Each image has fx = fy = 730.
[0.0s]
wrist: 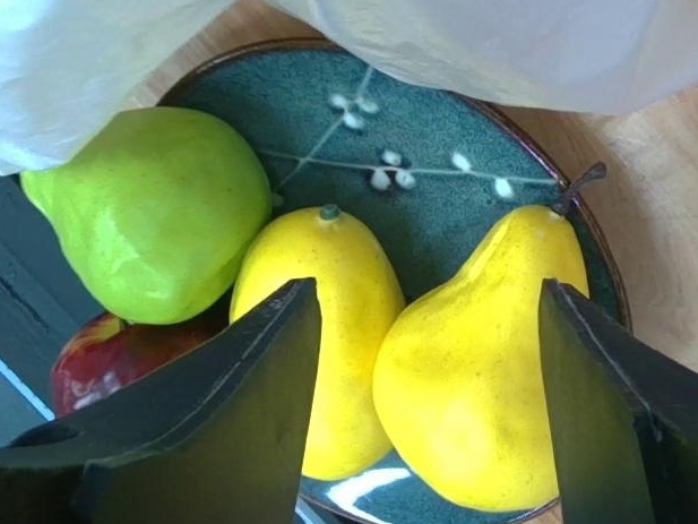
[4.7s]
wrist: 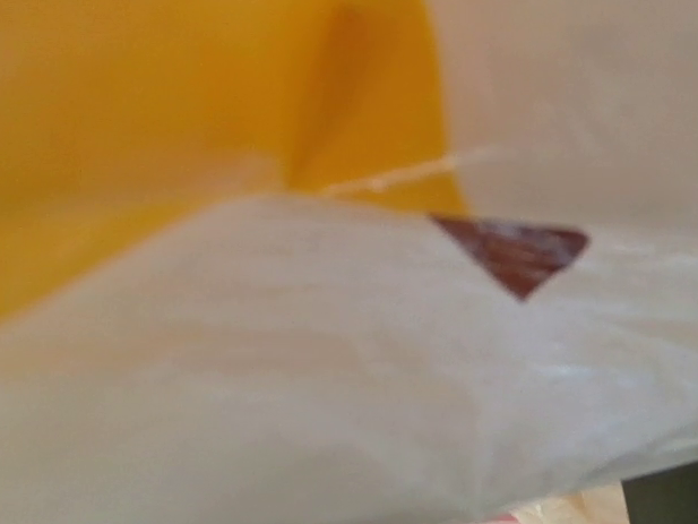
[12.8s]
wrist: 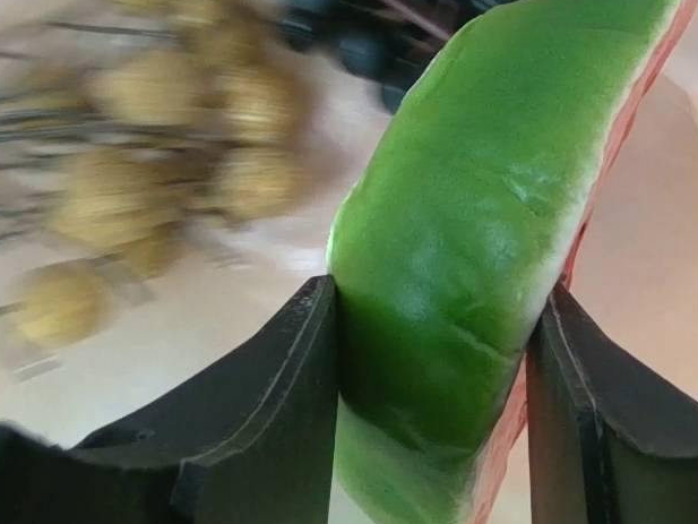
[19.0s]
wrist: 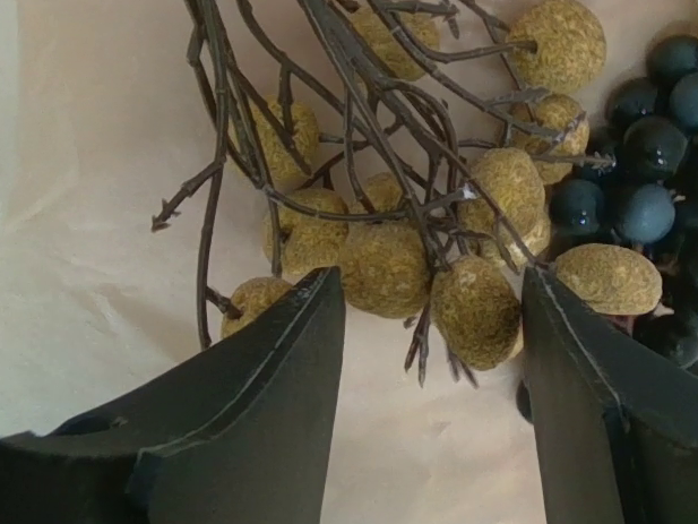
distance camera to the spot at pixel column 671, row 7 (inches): 8.2
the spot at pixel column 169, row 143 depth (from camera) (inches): 7.1
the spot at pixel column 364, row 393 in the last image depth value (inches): 9.0
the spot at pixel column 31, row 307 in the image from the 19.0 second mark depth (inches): 7.3
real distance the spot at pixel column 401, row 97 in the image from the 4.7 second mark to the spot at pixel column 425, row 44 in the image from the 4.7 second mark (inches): 0.5
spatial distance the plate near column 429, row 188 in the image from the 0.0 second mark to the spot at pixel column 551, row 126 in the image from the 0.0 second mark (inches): 1.9
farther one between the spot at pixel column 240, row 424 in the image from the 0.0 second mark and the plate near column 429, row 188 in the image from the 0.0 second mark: plate near column 429, row 188 in the image from the 0.0 second mark
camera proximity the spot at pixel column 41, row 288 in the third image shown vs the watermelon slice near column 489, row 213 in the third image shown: watermelon slice near column 489, row 213 in the third image shown
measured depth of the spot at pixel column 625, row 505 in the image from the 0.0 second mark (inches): 3.2
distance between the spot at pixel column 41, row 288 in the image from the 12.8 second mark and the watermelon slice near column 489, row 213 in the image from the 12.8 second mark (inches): 8.0
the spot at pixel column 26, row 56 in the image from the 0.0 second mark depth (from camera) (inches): 5.4
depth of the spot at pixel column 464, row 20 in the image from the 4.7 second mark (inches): 6.1
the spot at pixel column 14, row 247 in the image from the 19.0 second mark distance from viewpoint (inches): 7.0
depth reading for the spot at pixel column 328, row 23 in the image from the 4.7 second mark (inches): 6.1
